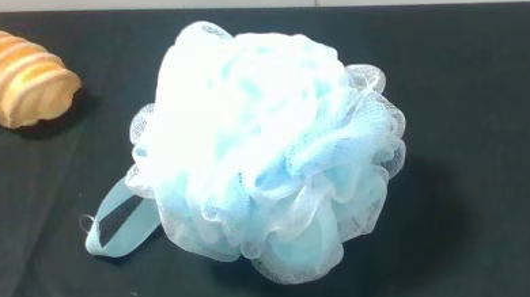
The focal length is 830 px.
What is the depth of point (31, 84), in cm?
55.6
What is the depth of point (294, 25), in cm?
66.4
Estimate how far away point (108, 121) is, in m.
0.591
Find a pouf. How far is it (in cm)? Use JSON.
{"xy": [268, 153], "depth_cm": 42.5}
